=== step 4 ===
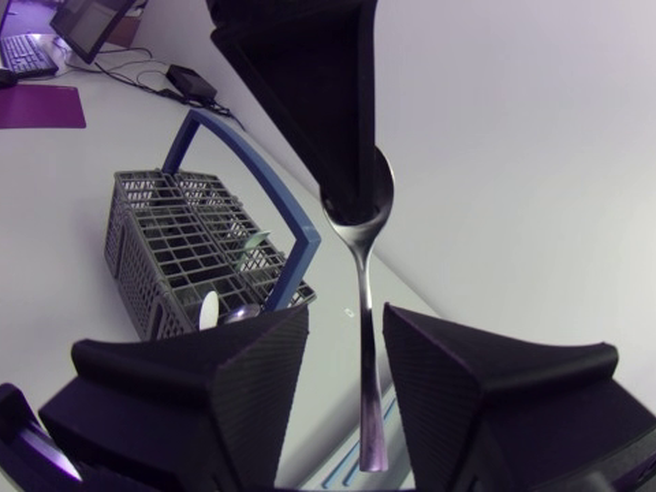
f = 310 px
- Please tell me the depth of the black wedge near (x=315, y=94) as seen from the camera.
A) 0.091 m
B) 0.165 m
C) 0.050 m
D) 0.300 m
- A
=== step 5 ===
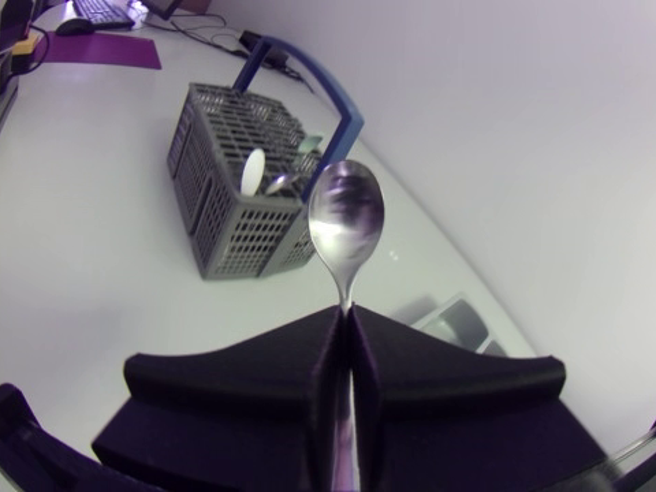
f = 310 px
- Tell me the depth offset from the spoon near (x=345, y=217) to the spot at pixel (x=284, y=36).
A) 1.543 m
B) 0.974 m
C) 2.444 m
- B
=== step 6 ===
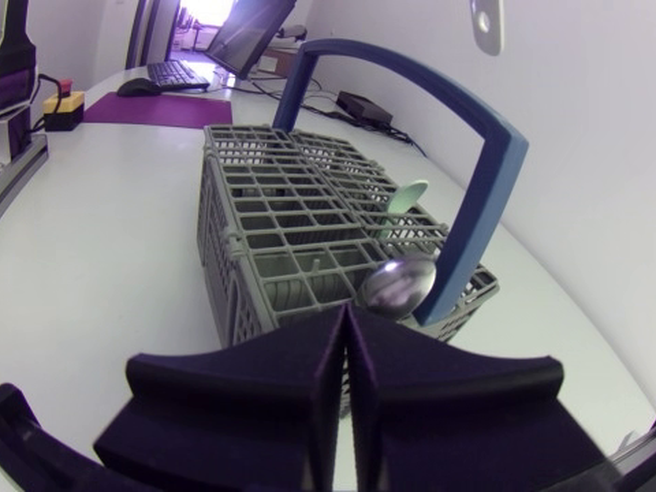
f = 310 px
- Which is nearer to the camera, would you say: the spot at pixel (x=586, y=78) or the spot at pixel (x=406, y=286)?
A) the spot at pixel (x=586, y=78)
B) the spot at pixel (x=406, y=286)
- B
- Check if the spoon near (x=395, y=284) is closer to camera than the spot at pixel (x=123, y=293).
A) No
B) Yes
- B
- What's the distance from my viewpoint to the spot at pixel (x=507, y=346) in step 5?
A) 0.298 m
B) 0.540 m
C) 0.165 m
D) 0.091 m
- B
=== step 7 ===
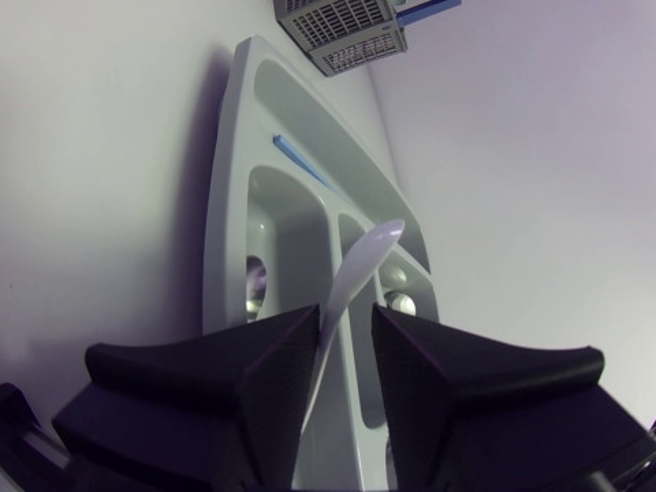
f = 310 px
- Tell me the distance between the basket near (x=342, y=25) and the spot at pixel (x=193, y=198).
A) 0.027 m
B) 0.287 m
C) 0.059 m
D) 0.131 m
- B
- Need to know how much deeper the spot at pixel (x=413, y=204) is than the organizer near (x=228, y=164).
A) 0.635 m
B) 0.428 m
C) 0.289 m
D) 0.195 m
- A
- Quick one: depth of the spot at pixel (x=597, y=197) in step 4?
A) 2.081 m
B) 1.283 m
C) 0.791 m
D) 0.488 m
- D
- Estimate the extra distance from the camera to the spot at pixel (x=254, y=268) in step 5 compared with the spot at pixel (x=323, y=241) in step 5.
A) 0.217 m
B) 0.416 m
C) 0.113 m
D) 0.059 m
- A
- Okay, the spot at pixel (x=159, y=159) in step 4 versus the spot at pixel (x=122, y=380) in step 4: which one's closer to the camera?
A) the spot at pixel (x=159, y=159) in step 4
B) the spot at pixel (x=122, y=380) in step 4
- B
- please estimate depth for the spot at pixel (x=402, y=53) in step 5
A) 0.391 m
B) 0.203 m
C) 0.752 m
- C
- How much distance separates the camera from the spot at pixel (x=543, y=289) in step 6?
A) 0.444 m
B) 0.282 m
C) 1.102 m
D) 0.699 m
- A
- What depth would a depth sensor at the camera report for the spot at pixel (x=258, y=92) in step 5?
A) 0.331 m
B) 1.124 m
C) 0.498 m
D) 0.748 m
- D
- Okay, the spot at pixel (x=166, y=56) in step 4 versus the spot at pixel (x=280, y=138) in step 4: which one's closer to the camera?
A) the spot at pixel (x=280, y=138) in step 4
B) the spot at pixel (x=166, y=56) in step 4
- A
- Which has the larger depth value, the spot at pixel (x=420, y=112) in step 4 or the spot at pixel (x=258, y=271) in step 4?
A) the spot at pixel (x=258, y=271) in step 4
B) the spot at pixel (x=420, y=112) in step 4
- B
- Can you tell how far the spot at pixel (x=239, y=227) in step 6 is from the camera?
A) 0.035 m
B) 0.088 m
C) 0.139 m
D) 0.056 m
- C
